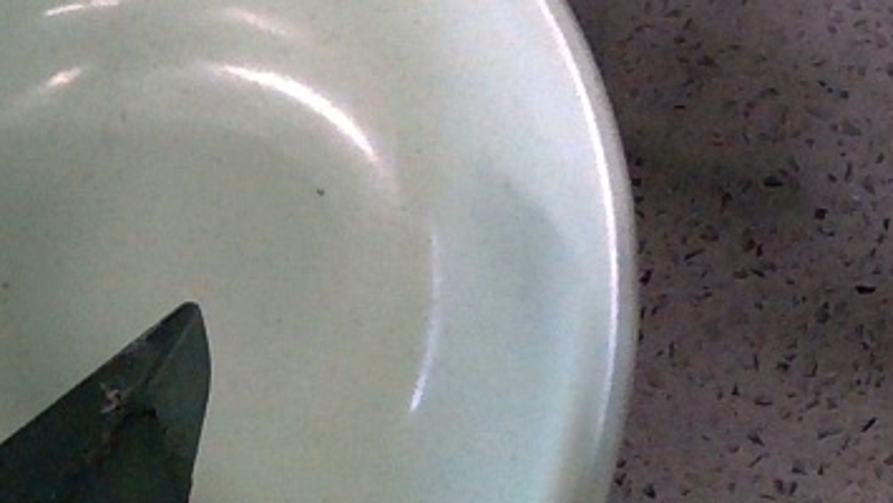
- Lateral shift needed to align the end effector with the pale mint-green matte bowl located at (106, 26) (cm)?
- Left 7.2 cm.
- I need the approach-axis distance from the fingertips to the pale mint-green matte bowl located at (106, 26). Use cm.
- 6.7 cm.
